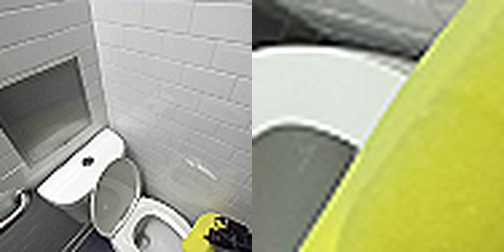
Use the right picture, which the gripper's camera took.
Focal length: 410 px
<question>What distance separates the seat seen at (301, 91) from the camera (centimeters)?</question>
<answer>Looks like 42.8 centimeters.</answer>
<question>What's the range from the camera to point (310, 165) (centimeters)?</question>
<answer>60.1 centimeters from the camera.</answer>
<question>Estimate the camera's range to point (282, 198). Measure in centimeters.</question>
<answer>Estimated at 59.0 centimeters.</answer>
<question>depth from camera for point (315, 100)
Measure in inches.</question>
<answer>That's 16.4 inches.</answer>
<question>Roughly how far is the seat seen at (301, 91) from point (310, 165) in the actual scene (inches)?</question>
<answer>I get 7.8 inches.</answer>
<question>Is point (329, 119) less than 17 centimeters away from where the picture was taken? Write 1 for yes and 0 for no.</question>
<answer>0</answer>
